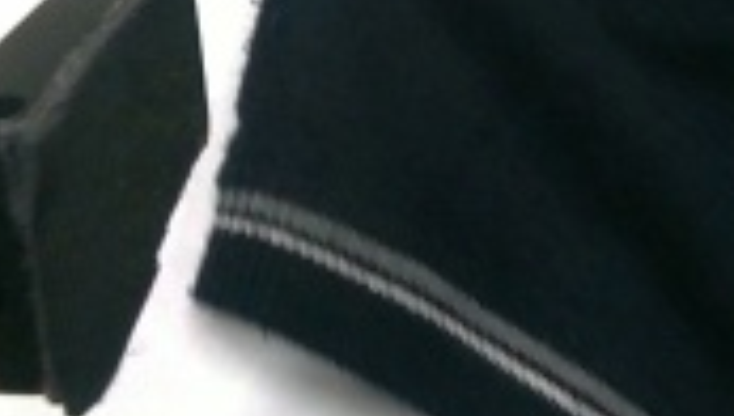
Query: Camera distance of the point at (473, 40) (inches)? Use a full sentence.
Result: From the lens, the point at (473, 40) is about 7 in away.
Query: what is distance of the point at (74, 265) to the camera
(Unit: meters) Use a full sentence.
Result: The range from the camera to the point at (74, 265) is 0.09 m.
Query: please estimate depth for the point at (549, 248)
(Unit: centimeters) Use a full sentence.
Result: Measured from the camera, the point at (549, 248) is 18 cm away.
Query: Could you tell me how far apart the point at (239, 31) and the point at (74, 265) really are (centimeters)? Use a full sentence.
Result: distance from the point at (239, 31) to the point at (74, 265) is roughly 12 cm
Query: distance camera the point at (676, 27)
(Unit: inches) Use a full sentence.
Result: Seen from the camera, the point at (676, 27) lies at a depth of 7 in.
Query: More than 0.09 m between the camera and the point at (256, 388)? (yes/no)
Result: Yes.
